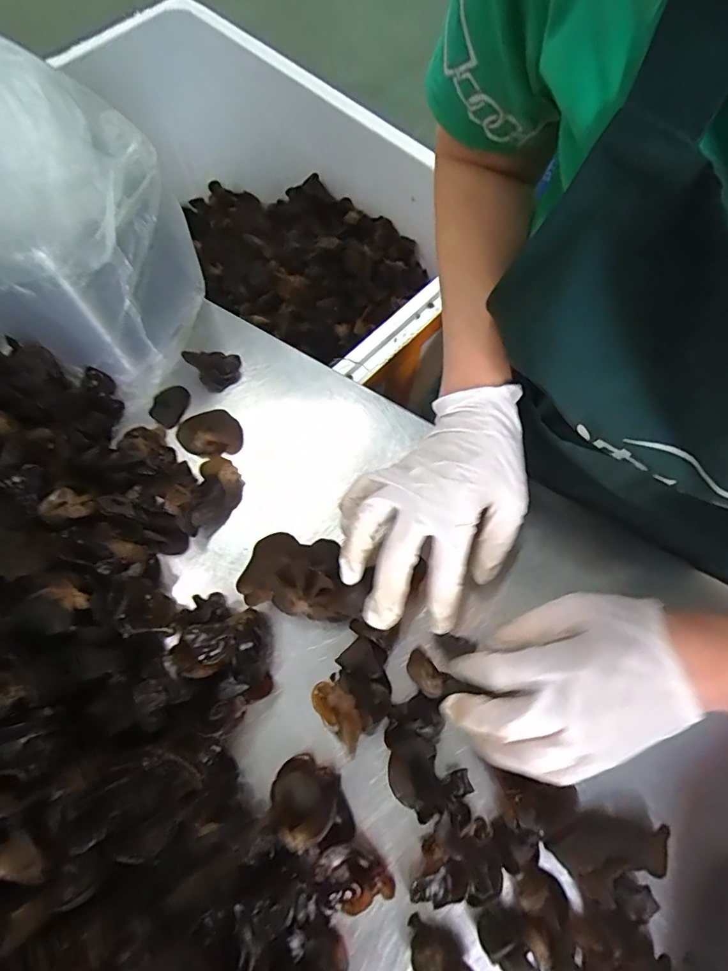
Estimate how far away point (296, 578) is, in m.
0.304
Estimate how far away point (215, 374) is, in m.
0.386
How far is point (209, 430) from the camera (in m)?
0.362
